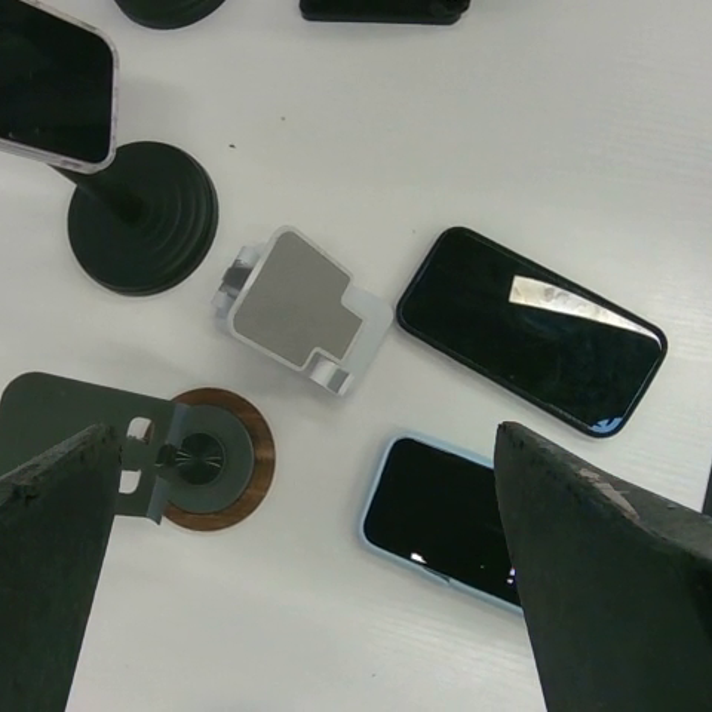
### Check whether the black phone near (527, 327) measures more than 5 cm from side to side. (yes/no)
Yes.

### Give me the depth of the grey folding stand near (295, 312). Tell me briefly.
The range from the camera to the grey folding stand near (295, 312) is 35.3 cm.

### Longest side of the black phone near (527, 327) — how long? Tell me briefly.
The physical length of the black phone near (527, 327) comes to roughly 15.0 cm.

